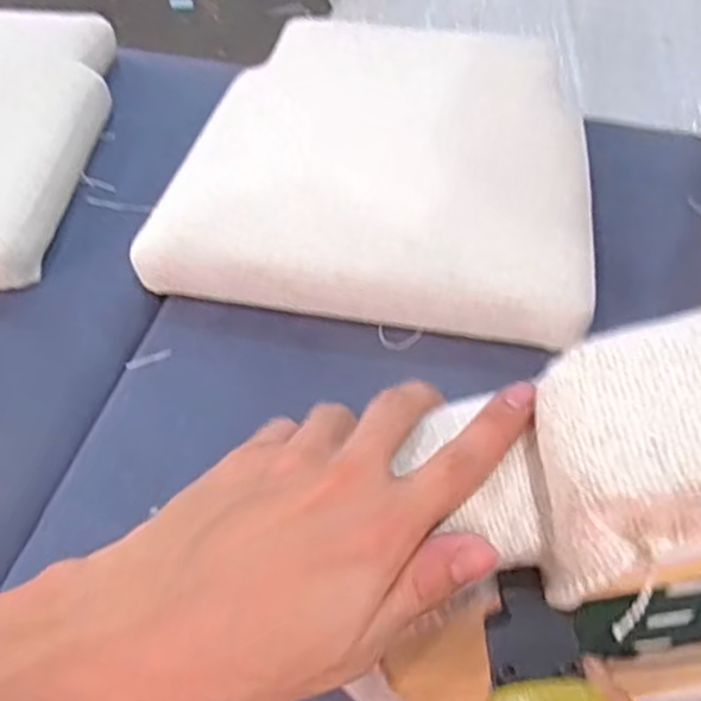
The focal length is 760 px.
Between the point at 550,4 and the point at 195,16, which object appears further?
the point at 195,16

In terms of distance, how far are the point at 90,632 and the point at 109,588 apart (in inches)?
0.61

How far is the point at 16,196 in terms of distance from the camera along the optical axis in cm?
86.0

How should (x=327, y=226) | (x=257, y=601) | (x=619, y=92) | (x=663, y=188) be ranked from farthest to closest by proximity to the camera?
1. (x=619, y=92)
2. (x=663, y=188)
3. (x=327, y=226)
4. (x=257, y=601)

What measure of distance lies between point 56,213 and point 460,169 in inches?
19.27

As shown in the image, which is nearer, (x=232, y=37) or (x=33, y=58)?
(x=33, y=58)

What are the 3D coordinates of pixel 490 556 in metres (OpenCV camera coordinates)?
(0.050, 0.073, 0.270)

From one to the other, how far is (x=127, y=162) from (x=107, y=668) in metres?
0.898

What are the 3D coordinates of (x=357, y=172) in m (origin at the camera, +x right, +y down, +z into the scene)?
(0.007, -0.200, 0.851)

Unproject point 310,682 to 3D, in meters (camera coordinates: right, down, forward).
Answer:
(-0.013, 0.108, 0.247)

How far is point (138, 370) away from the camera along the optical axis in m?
0.826

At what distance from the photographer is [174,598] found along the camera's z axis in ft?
0.779

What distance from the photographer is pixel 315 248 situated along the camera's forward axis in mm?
818

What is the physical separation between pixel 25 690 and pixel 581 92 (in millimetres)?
1301

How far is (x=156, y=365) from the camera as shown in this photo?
2.725 ft

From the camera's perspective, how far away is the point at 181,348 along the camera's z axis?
0.843 metres

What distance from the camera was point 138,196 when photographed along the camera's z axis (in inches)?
39.21

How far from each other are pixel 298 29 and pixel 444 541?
95.0 cm

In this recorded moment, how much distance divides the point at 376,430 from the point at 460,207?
564mm

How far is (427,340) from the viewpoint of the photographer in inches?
32.40

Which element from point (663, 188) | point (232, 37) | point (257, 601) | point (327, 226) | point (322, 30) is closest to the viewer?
point (257, 601)

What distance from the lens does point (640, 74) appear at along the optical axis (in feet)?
4.383

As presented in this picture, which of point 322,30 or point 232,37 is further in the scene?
point 232,37
